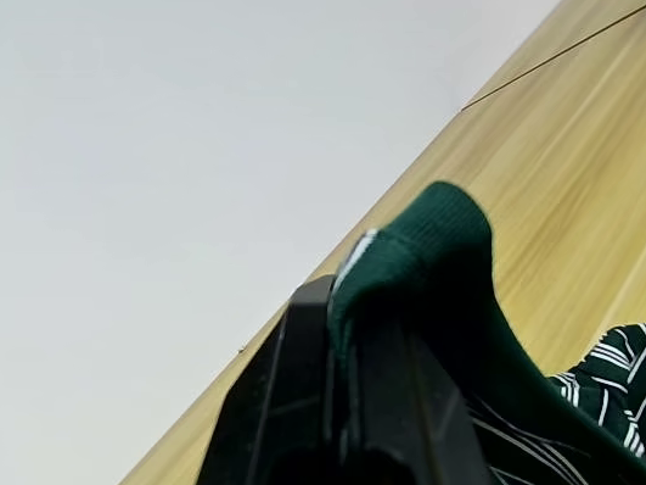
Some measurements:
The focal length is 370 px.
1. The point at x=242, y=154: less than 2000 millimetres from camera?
Yes
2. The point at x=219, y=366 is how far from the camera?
Approximately 777 millimetres
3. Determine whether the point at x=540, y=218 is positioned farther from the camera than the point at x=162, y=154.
No
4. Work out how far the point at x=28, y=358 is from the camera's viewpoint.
Approximately 656 millimetres
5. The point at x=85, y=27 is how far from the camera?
Approximately 657 millimetres
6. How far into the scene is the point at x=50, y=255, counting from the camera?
Approximately 658 millimetres
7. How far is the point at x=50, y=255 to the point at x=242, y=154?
Approximately 388 millimetres
